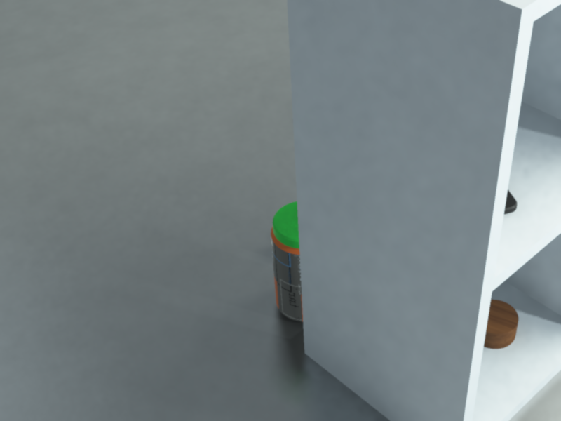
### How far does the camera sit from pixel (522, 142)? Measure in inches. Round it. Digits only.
38

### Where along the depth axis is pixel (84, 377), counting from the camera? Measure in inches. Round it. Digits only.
44

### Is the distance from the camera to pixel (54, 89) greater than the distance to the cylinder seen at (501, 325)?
yes

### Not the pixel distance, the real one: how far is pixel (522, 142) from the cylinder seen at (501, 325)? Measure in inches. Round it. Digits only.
10

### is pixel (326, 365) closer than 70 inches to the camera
yes

